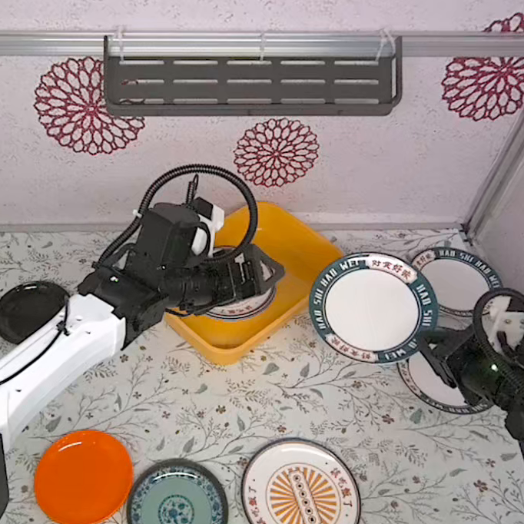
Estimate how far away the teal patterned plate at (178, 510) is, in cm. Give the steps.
Physical size ~ 15.1 cm
Edge pixels: (127, 510), (228, 510)
Size in pixels = 228 - 127 = 101 px
Focal length ~ 570 px
Depth = focal length * physical size / size in pixels = 570 * 15.1 / 101 = 85.2 cm
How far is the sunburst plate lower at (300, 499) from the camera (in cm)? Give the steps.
Physical size ~ 18.0 cm
Edge pixels: (240, 499), (360, 499)
Size in pixels = 360 - 240 = 120 px
Depth = focal length * physical size / size in pixels = 570 * 18.0 / 120 = 85.5 cm
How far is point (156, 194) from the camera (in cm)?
63.8
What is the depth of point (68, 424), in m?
0.958
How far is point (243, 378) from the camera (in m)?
1.011
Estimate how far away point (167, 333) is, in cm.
107.5
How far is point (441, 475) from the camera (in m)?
0.900
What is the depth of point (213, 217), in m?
0.770
